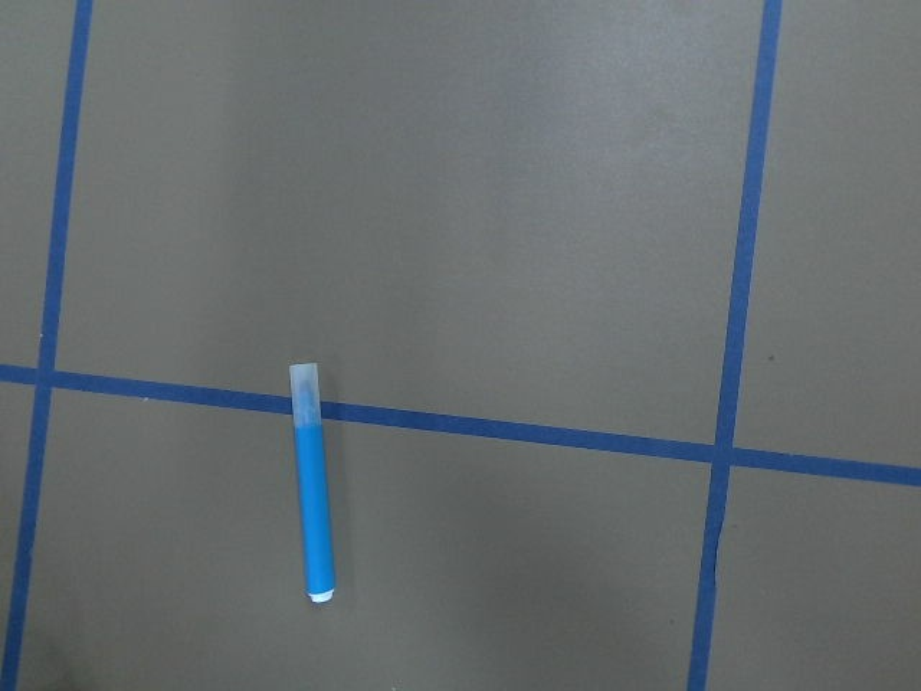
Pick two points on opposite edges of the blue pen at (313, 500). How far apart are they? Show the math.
Physical size: about 13.1 cm
Edges: (303, 365), (322, 600)
Size in the image = sqrt((322 - 303)^2 + (600 - 365)^2) = 236 px
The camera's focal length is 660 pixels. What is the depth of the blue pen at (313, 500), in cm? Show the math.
Distance from the camera = focal length * physical size / size in the image = 660 * 13.1 / 236 = 36.6 cm
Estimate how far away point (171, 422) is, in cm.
38.6
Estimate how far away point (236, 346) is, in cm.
38.5
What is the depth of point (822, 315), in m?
0.369
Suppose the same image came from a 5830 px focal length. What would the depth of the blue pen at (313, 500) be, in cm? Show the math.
Distance from the camera = focal length * physical size / size in the image = 5830 * 13.1 / 236 = 323.6 cm
